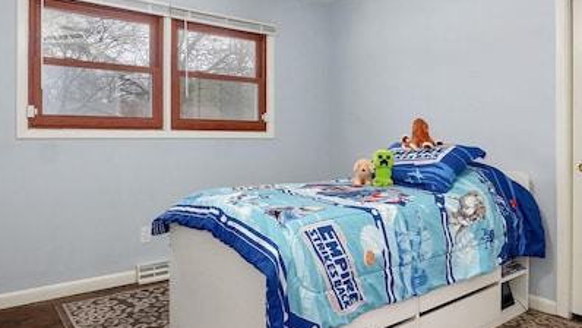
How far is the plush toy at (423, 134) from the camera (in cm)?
297.3
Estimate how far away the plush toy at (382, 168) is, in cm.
267.8
